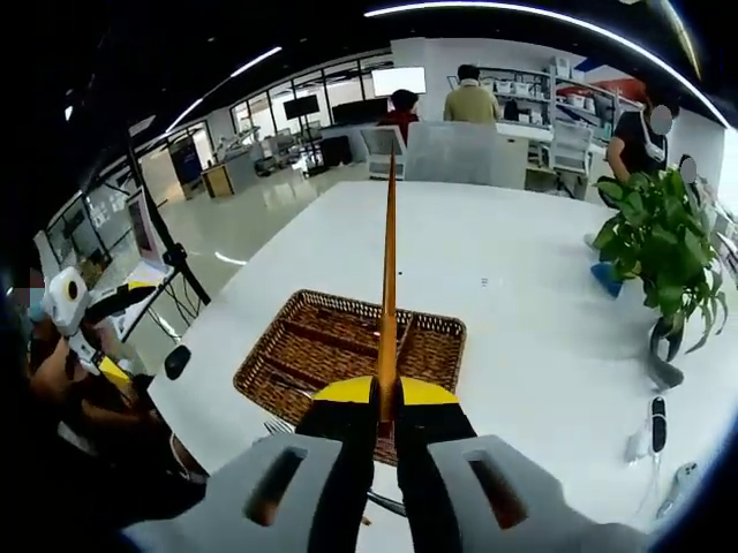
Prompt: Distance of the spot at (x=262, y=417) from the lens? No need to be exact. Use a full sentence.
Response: Looking through the camera, the spot at (x=262, y=417) is about 33 cm away.

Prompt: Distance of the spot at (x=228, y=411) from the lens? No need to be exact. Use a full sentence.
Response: Looking through the camera, the spot at (x=228, y=411) is about 33 cm away.

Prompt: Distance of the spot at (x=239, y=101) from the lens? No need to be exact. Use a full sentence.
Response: Looking through the camera, the spot at (x=239, y=101) is about 455 cm away.

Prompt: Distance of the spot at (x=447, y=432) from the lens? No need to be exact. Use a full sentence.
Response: Looking through the camera, the spot at (x=447, y=432) is about 6 cm away.

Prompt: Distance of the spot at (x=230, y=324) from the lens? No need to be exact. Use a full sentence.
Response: Looking through the camera, the spot at (x=230, y=324) is about 51 cm away.

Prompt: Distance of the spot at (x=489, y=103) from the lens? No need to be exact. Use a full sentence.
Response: Looking through the camera, the spot at (x=489, y=103) is about 162 cm away.

